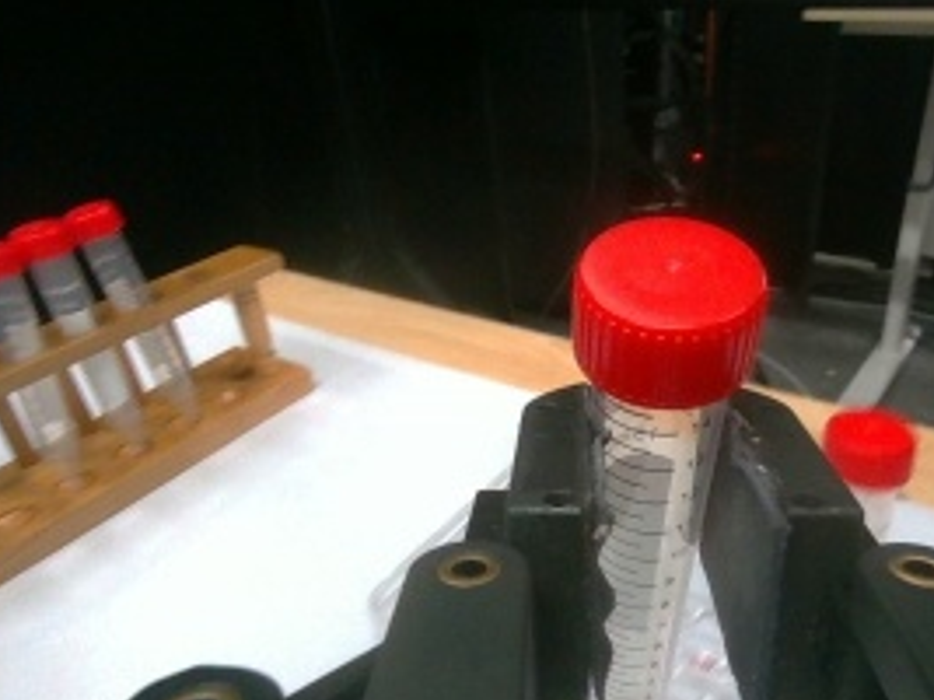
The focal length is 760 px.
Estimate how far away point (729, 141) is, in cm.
203.6
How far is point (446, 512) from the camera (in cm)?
35.6
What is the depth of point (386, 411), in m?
0.435
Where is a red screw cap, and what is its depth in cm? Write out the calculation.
Position in the image: (673, 281)
Endpoints: (575, 313), (764, 313)
Size in pixels = 764 - 575 = 189 px
Physical size ~ 1.7 cm
Distance from the camera = focal length * physical size / size in pixels = 760 * 1.7 / 189 = 6.8 cm
